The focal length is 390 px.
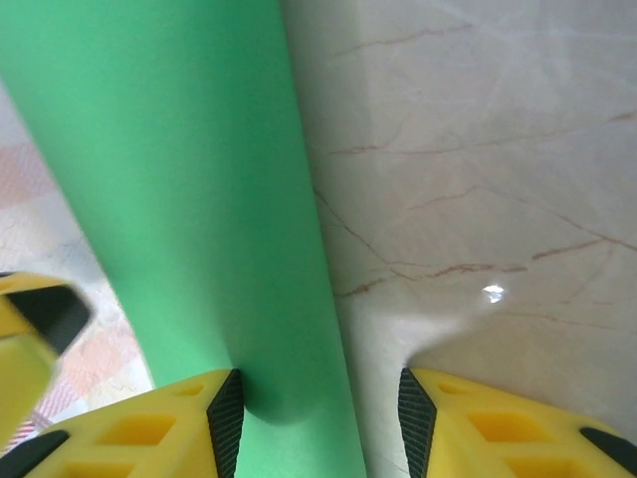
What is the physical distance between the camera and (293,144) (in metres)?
0.077

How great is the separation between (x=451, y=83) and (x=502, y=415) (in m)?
0.057

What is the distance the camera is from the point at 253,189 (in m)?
0.075

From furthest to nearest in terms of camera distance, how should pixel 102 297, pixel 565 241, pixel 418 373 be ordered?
1. pixel 102 297
2. pixel 418 373
3. pixel 565 241

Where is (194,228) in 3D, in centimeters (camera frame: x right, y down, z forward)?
(-2.4, -0.2, 8.0)

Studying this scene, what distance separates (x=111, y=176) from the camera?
3.20 inches

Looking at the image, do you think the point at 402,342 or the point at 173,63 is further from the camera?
the point at 402,342

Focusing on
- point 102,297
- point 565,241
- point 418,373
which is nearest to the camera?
point 565,241

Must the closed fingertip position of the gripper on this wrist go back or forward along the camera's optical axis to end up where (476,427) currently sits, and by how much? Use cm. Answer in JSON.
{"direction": "back", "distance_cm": 2.8}

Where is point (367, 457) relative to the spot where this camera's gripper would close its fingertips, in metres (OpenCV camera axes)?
(0.015, 0.031, 0.025)

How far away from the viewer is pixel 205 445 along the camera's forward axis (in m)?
0.067

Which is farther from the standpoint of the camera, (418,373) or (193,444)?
(418,373)

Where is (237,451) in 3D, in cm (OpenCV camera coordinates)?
(-1.7, 4.8, 8.9)

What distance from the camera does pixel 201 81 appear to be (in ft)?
0.220

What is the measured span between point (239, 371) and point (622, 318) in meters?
0.074

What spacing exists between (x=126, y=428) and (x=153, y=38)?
0.221 ft

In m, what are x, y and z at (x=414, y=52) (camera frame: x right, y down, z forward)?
(0.016, -0.029, 0.060)

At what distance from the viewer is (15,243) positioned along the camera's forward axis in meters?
0.232

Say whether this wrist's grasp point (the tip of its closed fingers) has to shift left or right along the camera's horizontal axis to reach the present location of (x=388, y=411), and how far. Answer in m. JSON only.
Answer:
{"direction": "right", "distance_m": 0.018}

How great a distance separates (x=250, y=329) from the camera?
87mm

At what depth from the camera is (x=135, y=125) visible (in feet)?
0.240

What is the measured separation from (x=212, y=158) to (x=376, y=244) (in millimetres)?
36

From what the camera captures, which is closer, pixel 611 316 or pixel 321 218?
pixel 611 316

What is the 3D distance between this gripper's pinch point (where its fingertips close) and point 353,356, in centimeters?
1.3

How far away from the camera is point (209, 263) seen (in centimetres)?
8.3

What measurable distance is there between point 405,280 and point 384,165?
0.024 m

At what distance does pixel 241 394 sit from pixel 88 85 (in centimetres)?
7.3
